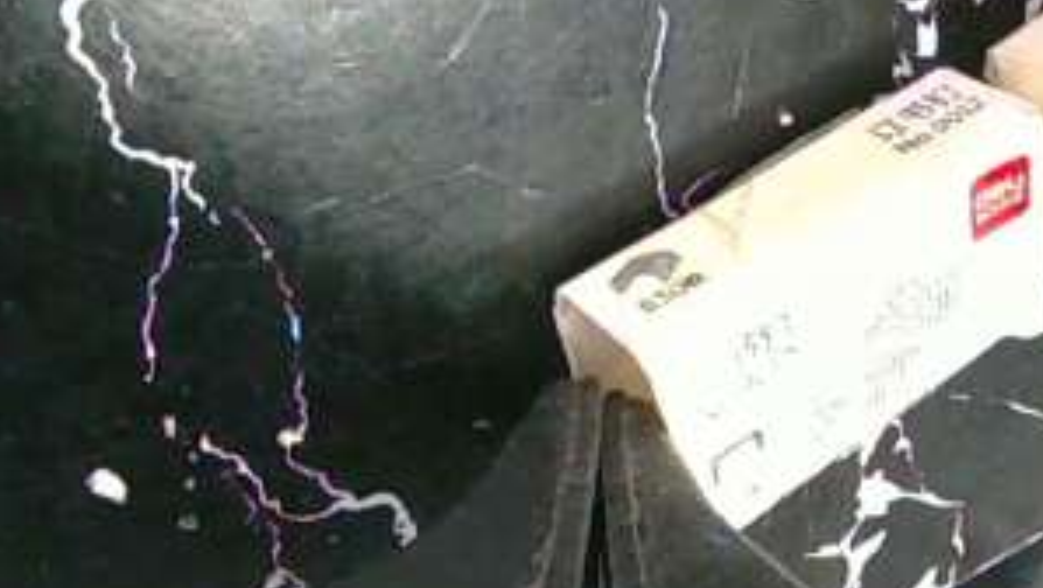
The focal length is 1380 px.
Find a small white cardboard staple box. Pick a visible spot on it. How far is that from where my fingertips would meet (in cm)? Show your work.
Where the fingertips would meet: pixel (597, 424), depth ≈ 14.9 cm
Small white cardboard staple box: pixel (838, 281), depth ≈ 13.8 cm
Forward = object depth − fingertip depth = 13.8 − 14.9 = -1.1 cm
Right of the fingertips ≈ 2.4 cm
Down from the fingertips ≈ -1.6 cm
Distance = √(forward² + right² + down²) = √((-1.1)² + 2.4² + (-1.6)²) = 3.1 cm
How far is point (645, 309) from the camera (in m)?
0.133
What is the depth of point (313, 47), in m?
0.116
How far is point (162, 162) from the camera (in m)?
0.112
